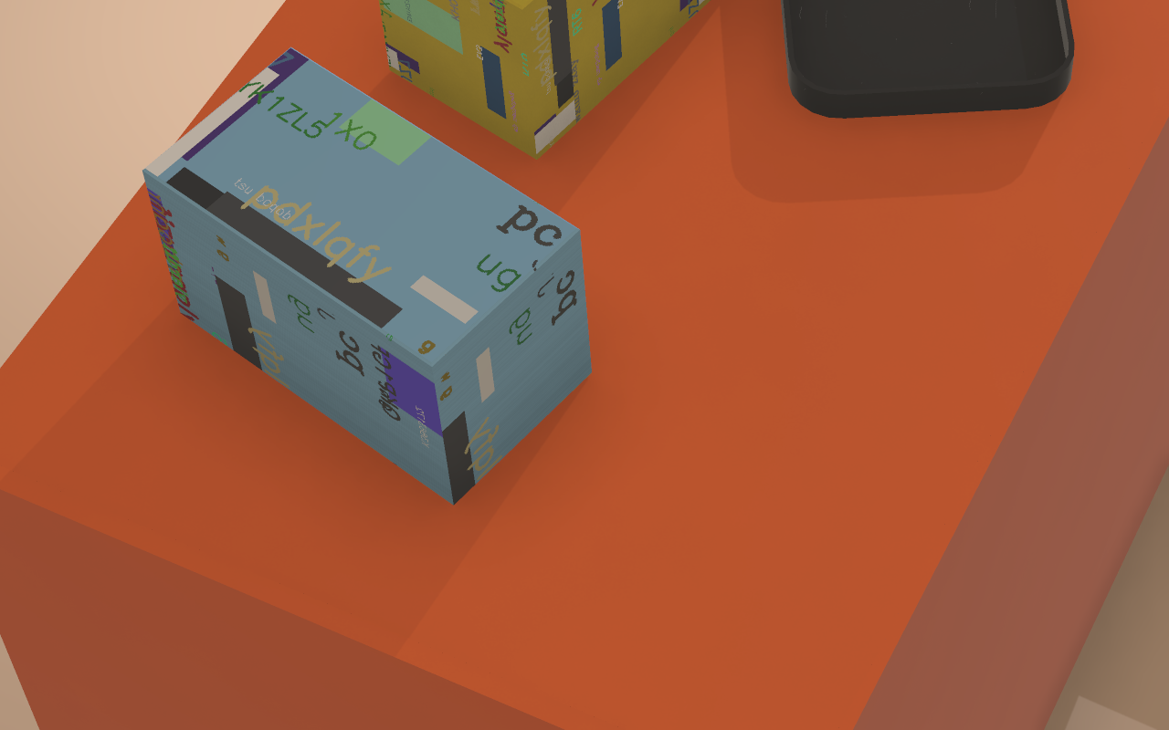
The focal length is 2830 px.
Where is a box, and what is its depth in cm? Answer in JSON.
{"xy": [373, 272], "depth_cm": 86.9}
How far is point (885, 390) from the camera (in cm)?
92.6
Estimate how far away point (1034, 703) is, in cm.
120.4
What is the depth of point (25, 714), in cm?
129.6
